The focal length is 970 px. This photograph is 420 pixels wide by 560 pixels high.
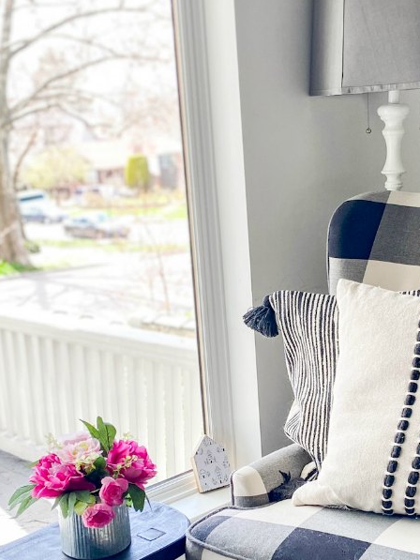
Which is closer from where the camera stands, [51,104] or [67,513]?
[67,513]

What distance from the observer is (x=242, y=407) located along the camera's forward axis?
2.30 meters

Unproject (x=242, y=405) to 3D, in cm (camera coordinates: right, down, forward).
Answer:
(8, 30, 230)

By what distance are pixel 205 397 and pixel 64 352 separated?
1.15 ft

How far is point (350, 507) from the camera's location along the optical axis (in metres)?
1.71

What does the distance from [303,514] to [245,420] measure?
60cm

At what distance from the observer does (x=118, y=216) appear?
8.06ft

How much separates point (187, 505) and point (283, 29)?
3.60 feet

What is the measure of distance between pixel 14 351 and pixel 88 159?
1.97ft

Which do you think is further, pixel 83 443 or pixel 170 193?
pixel 170 193

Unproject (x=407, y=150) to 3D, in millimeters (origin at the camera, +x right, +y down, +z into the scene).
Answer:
(513, -332, 2541)

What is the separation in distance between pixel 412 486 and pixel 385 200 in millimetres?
745

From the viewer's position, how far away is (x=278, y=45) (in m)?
2.20

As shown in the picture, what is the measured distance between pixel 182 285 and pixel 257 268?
0.70 ft

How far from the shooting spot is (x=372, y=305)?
5.79ft

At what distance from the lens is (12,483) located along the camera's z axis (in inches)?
81.1

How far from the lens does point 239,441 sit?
91.7 inches

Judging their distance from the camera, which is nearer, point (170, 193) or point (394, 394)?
point (394, 394)

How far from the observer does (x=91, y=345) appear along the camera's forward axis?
2.36m

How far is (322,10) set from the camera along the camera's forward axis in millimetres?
2172

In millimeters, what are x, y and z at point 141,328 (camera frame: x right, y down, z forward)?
(-169, 122, 2396)
